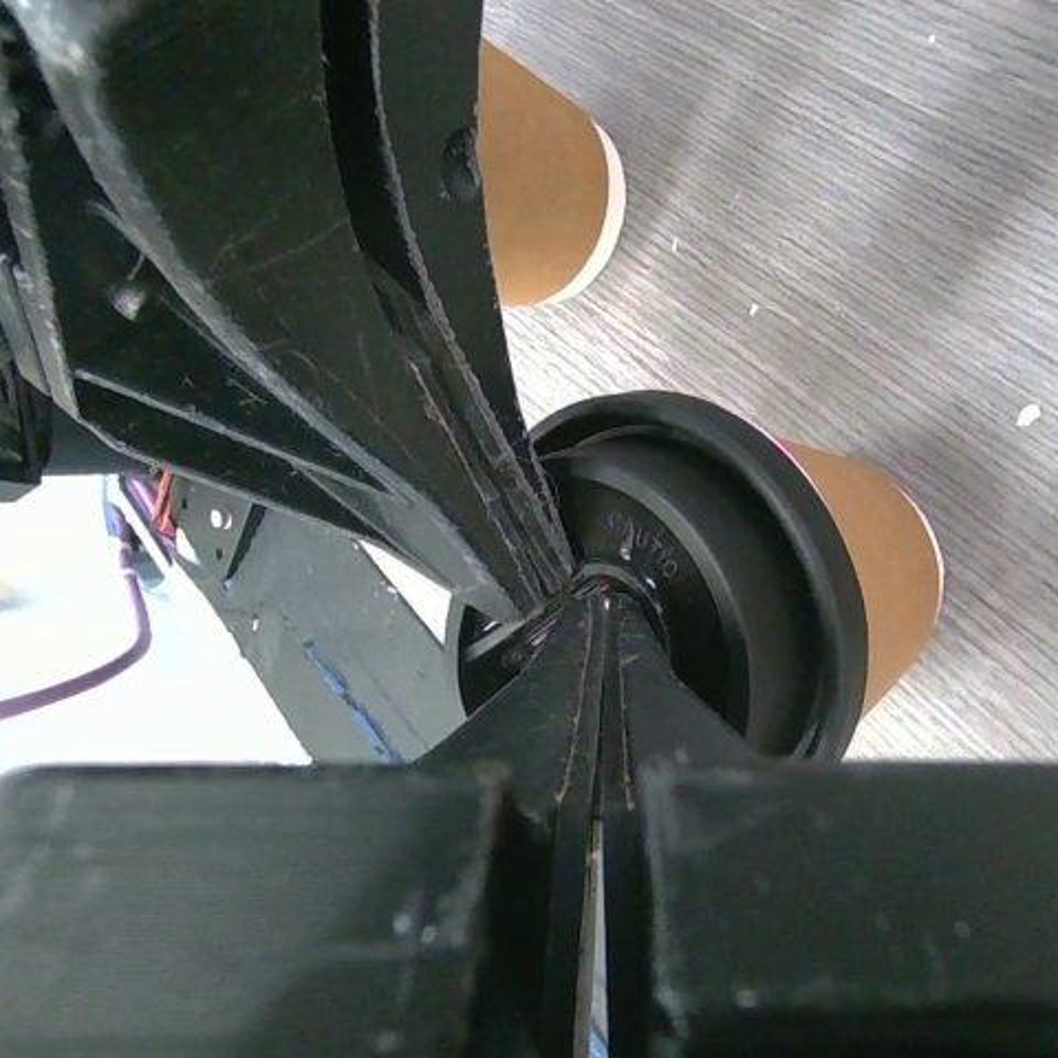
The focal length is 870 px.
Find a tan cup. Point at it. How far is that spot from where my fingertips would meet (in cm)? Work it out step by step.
Where the fingertips would meet: at (604, 632), depth ≈ 14.9 cm
Tan cup: at (545, 201), depth ≈ 23.9 cm
Ahead = object depth - fingertip depth = 23.9 - 14.9 = 9.0 cm
Right of the fingertips ≈ -1.8 cm
Down from the fingertips ≈ -10.9 cm
Total distance = sqrt(ahead^2 + right^2 + down^2) = sqrt(9.0^2 + (-1.8)^2 + (-10.9)^2) = 14.2 cm
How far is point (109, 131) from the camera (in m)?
0.061
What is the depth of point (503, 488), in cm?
13.5
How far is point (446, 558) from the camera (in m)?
0.143
